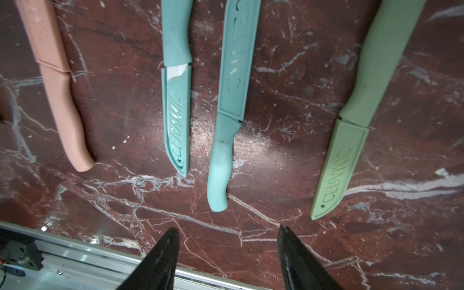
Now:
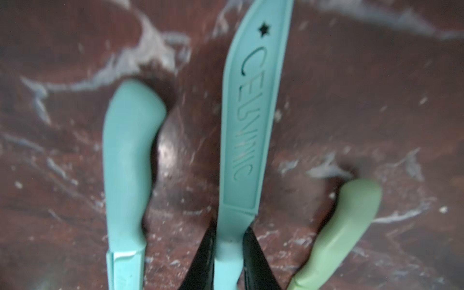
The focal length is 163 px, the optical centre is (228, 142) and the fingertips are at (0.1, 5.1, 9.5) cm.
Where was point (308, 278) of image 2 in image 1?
[356, 104]
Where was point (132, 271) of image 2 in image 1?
[181, 95]
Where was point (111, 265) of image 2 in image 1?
[165, 83]
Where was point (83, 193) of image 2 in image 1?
[144, 7]
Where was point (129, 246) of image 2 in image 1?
[178, 56]
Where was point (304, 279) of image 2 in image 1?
[352, 108]
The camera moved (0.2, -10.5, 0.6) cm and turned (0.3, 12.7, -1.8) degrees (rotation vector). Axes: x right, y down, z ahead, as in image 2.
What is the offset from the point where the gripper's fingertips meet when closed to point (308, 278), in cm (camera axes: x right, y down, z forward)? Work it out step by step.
In image 1: (356, 104)
Lens distortion: small
With the camera's turn undone = (356, 104) rotated by (-0.3, -12.7, 1.8) degrees = (306, 113)
Shift in y = 113 − 278 = -165 px
Pixels from centre = 113 − 142 = -29 px
Depth = (focal length × move down − pixels from centre × move ahead) ÷ shift = (163 × (-10.5) − (-29) × 0.6) ÷ (-165) = (-1711.5 − (-17.4)) ÷ (-165) = -1694.1 ÷ (-165) = 10.3 cm
Right of the camera ≈ 5.0 cm
Down from the camera ≈ 8.1 cm
Offset = (right, down, depth) − fingertips = (5.0, 8.1, 10.3) − (0.1, 5.1, 9.5) = (4.9, 3.0, 0.8) cm
Between the fingers? no
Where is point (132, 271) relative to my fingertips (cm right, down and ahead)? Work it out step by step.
In image 1: (181, 95)
Lens distortion: small
With the camera's turn undone = (181, 95) rotated by (-0.3, -12.7, 1.8) degrees = (140, 89)
Shift in y = 89 − 271 = -182 px
Pixels from centre = 89 − 142 = -53 px
Depth = (focal length × move down − pixels from centre × move ahead) ÷ shift = (163 × (-10.5) − (-53) × 0.6) ÷ (-182) = (-1711.5 − (-31.8)) ÷ (-182) = -1679.7 ÷ (-182) = 9.2 cm
Right of the camera ≈ -5.4 cm
Down from the camera ≈ 6.8 cm
Offset = (right, down, depth) − fingertips = (-5.4, 6.8, 9.2) − (0.1, 5.1, 9.5) = (-5.5, 1.7, -0.3) cm
Between the fingers? no
